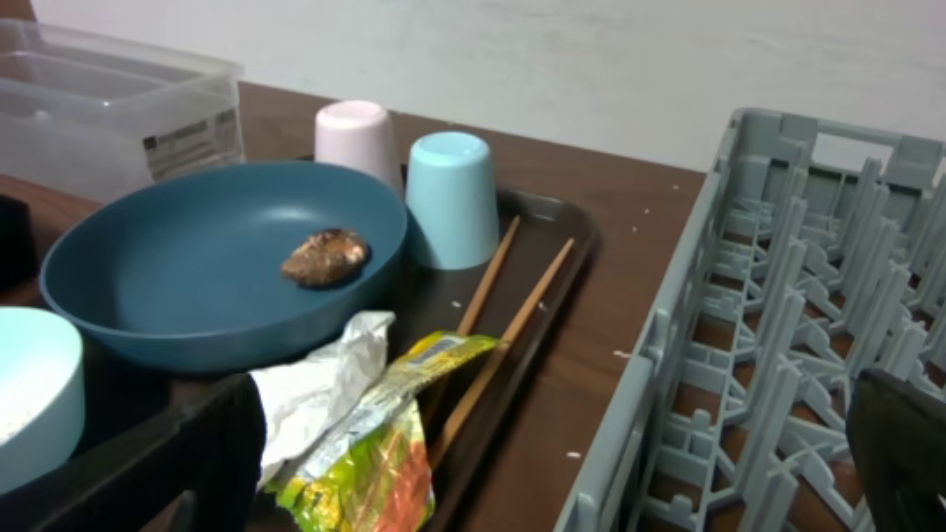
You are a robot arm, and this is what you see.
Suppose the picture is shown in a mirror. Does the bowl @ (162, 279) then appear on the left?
No.
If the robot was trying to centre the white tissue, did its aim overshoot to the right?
Yes.
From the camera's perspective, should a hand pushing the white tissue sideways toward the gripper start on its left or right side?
Left.
